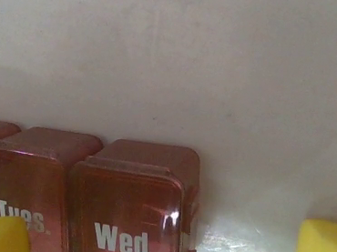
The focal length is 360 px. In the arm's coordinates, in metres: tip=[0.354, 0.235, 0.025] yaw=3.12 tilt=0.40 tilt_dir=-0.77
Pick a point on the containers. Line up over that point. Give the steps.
Containers: at (50, 203)
Where the gripper would land: (162, 235)
Offset right in the image ≈ -0.025 m
Offset up in the image ≈ 0.011 m
Image right, in the arm's axes = (cos(yaw), sin(yaw)) = (cos(3.12), sin(3.12)) = (-1.000, 0.022)
Image up, in the arm's axes = (-sin(yaw), cos(yaw)) = (-0.022, -1.000)
Move = offset right × image right + offset up × image up = -0.025 × (-1.000, 0.022) + 0.011 × (-0.022, -1.000) = (0.025, -0.012) m
New position = tip + move = (0.354, 0.235) + (0.025, -0.012) = (0.379, 0.223) m
Length of the move = √(0.025² + (-0.012)²) = 0.028 m
Lined up to begin with (within 0.02 m)? 0.028 ≥ 0.02, so no
